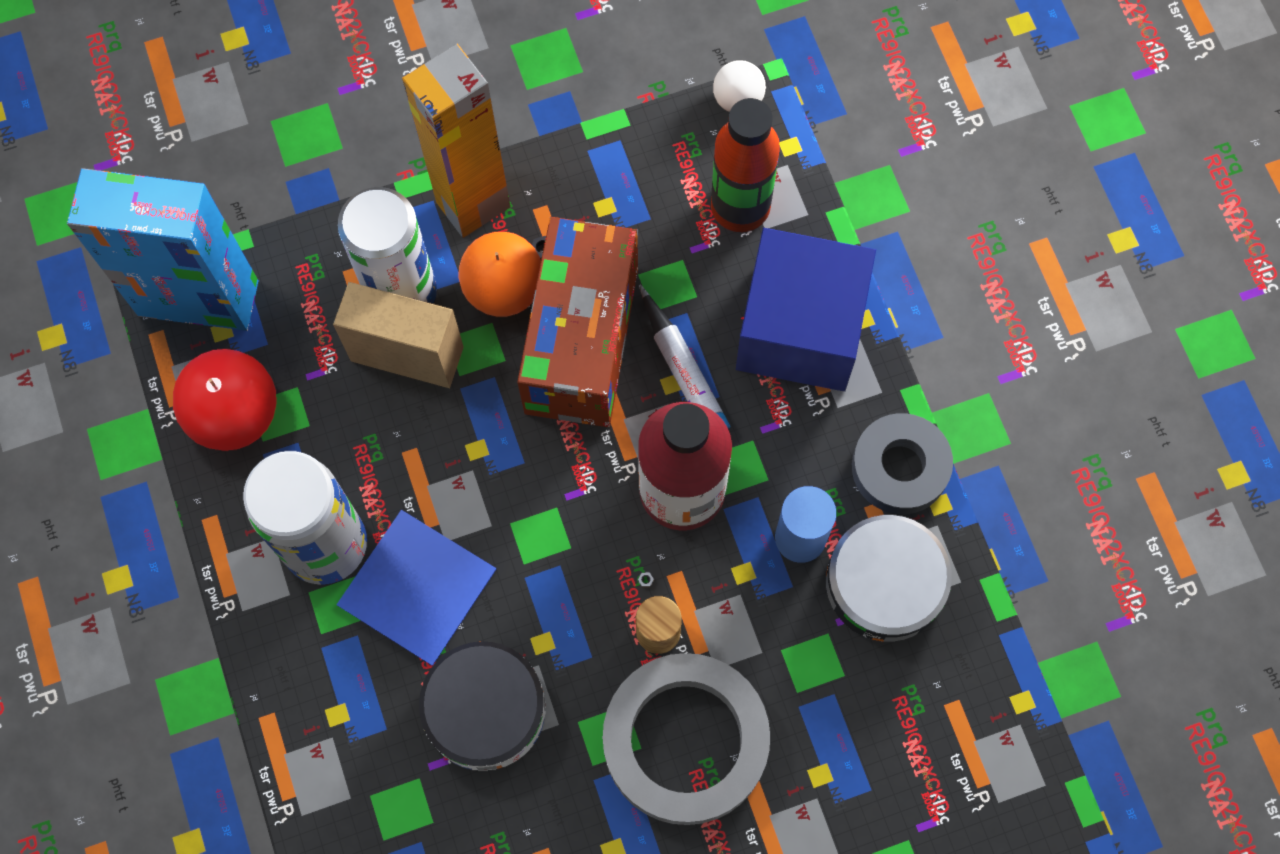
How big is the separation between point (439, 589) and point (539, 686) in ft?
0.358

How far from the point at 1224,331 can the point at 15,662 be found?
1506 mm

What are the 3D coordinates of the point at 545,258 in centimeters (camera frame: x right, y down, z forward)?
(-6.7, -12.0, 126.1)

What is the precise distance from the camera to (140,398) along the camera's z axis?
2171 mm

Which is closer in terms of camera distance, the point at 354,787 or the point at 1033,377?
the point at 354,787

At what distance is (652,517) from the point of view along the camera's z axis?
1.277 metres

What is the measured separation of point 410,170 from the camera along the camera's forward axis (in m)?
2.260

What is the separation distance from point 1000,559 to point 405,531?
3.355 ft

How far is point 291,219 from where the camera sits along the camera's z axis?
53.25 inches

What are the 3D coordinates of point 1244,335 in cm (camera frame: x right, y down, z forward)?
(74.4, -11.3, 218.6)

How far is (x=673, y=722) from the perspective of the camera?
123.6 cm

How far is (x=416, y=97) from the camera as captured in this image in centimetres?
116.4

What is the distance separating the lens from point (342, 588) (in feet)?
4.155

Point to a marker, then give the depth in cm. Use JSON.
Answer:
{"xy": [680, 358], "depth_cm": 129.7}

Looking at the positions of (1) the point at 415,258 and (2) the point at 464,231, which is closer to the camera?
(1) the point at 415,258

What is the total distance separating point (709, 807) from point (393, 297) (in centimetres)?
41.4

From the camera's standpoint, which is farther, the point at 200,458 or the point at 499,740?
the point at 200,458

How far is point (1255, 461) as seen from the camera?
2138 mm
